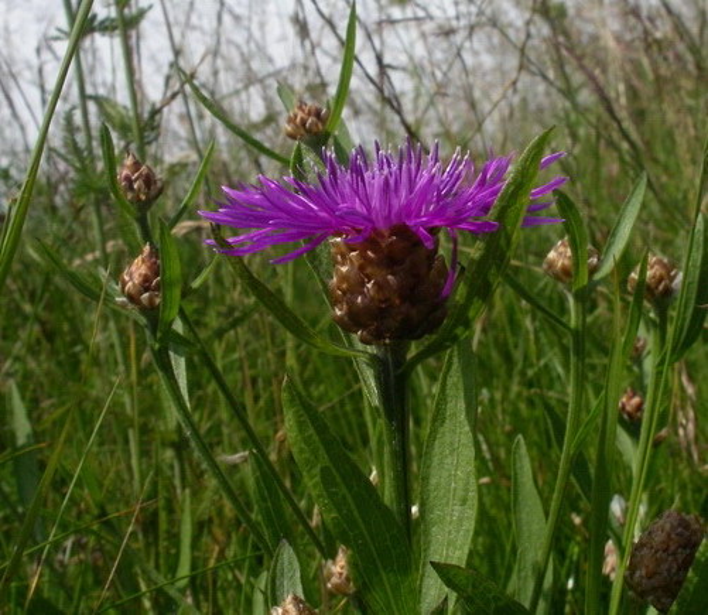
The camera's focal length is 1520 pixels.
What's the depth to the dark brown bud @ <387, 286>? 185 mm
What's the spatial distance between the plant stalk @ <394, 430> and the purple floret @ <372, 200>? 29 mm
What depth does the camera see the plant stalk @ <394, 430> at? 189 mm
Along the viewing direction, how far away is the green stem @ <565, 440>? 198 mm
What distance is the purple floret from the camera at? 184 mm
please estimate depth for the spot at pixel <351, 512> 187 mm
What's the camera's distance to the green leaf @ <488, 253>? 184 mm
Say the depth of the spot at pixel <465, 364>. 194 mm
